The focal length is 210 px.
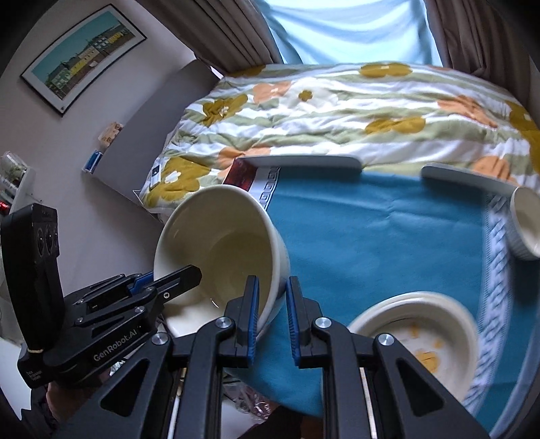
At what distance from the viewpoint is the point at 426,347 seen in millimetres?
158

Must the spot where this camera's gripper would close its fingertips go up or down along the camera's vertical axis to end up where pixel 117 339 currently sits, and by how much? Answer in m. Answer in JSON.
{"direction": "down", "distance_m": 0.018}

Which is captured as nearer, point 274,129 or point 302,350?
point 302,350

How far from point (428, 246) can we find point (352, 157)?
0.612ft

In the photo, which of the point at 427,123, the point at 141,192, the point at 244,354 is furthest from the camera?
the point at 141,192

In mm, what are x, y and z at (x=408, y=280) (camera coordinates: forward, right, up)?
(225, 184, -66)

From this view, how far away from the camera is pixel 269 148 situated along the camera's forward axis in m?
0.782

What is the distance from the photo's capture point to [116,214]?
0.916m

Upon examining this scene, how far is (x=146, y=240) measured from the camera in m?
1.085

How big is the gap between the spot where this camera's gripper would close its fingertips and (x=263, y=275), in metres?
0.024

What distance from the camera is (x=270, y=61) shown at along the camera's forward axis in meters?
1.056

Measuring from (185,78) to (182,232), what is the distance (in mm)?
1413

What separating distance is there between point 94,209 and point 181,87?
0.910 meters

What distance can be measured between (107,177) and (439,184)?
1229mm

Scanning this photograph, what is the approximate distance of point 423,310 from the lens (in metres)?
0.172

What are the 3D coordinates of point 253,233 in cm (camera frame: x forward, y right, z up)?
(15.7, -1.3, -0.2)

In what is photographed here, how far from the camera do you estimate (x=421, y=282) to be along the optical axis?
21.5 centimetres

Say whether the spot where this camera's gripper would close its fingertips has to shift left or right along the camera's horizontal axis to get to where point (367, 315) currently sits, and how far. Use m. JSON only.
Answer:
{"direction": "right", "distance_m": 0.109}

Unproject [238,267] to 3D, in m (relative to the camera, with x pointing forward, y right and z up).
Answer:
(0.166, -0.027, -0.030)

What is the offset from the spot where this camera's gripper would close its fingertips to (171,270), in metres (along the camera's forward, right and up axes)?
(0.026, -0.083, 0.003)

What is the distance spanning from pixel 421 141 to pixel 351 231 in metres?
0.421

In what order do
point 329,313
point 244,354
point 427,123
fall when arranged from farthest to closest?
point 427,123, point 329,313, point 244,354

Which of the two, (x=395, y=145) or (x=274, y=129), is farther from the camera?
(x=274, y=129)

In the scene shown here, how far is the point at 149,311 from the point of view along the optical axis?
101 millimetres

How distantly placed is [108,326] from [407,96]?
98.1 centimetres

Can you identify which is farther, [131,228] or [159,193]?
[131,228]

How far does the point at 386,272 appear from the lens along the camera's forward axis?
24.5 cm
